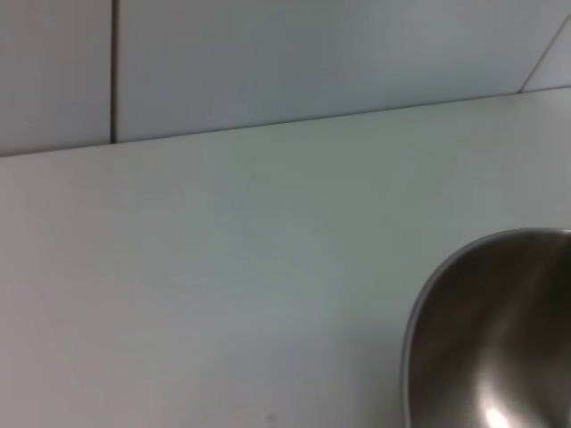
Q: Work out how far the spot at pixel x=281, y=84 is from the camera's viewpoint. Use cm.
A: Approx. 40.1 centimeters.
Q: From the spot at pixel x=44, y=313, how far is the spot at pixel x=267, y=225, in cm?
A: Approx. 13.8 centimeters.
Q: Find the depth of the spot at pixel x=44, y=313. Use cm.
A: Approx. 27.0 centimeters.
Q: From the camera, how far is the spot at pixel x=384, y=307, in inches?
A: Approx. 12.6 inches.
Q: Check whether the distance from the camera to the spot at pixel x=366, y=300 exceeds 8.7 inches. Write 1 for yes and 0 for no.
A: 1
